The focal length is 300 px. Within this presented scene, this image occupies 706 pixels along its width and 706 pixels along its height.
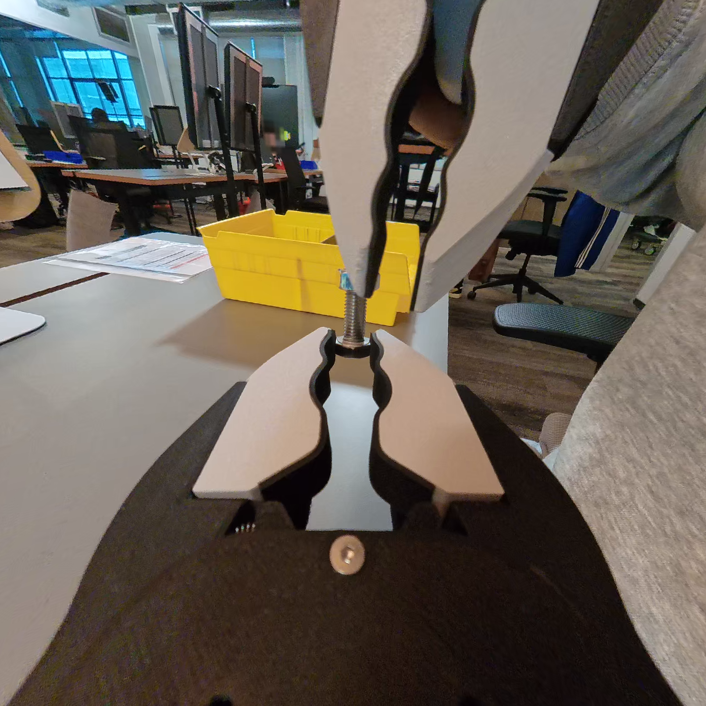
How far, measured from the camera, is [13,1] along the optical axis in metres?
4.495

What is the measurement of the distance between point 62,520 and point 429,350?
34.8 centimetres

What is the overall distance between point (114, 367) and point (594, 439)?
0.416m

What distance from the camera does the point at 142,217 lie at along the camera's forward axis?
116.50 inches

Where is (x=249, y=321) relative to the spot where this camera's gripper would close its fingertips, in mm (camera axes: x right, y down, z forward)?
(-139, -33, 258)

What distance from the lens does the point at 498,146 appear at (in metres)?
0.081

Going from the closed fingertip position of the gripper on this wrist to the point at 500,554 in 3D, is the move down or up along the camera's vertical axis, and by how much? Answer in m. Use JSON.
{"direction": "down", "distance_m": 0.043}

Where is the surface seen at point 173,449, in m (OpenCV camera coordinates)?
(-0.044, 0.024, 0.073)

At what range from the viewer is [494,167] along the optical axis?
0.270 feet

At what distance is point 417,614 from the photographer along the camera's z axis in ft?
0.143

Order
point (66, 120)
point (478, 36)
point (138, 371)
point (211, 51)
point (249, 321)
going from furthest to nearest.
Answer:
point (66, 120), point (211, 51), point (249, 321), point (138, 371), point (478, 36)

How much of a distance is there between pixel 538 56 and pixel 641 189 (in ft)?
0.706

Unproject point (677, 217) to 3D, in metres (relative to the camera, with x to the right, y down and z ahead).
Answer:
(0.239, -0.100, 0.218)

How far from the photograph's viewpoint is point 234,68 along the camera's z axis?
1093mm

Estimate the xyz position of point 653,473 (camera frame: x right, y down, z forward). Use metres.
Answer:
(0.165, 0.066, 0.163)

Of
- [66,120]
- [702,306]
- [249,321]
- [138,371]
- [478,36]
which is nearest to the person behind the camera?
[478,36]

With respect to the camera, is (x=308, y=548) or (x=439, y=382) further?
(x=439, y=382)

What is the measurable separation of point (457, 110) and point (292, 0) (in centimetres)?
759.2

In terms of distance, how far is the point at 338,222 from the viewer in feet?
0.334

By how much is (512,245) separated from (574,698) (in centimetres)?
250.1

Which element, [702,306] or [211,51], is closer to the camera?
[702,306]

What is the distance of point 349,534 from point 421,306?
0.076m

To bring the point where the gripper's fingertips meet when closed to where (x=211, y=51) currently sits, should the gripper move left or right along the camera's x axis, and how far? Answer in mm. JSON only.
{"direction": "left", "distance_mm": 449}

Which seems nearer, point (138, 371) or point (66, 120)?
point (138, 371)

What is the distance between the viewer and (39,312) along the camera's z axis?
1.289 feet

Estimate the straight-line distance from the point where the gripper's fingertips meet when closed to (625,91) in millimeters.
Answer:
205

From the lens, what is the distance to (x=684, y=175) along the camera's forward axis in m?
0.188
